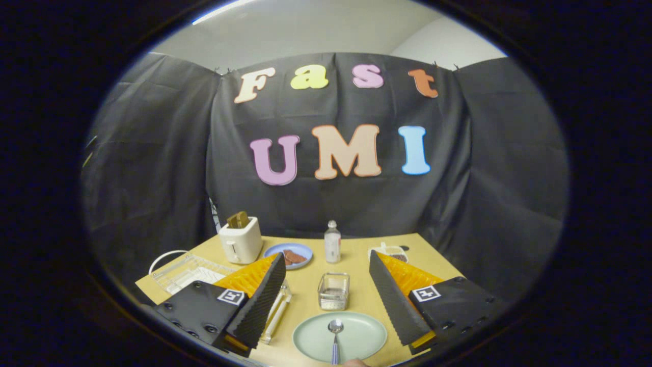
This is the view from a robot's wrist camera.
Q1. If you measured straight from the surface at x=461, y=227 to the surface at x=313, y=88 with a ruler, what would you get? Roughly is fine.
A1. Roughly 1318 mm.

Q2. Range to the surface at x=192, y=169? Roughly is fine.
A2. Roughly 795 mm.

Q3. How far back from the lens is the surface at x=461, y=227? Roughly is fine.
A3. Roughly 787 mm.

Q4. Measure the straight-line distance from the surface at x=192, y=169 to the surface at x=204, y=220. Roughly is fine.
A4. Roughly 404 mm.

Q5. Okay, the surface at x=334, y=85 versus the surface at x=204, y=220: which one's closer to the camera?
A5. The surface at x=334, y=85.

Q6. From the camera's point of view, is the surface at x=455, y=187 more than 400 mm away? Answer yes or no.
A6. Yes.

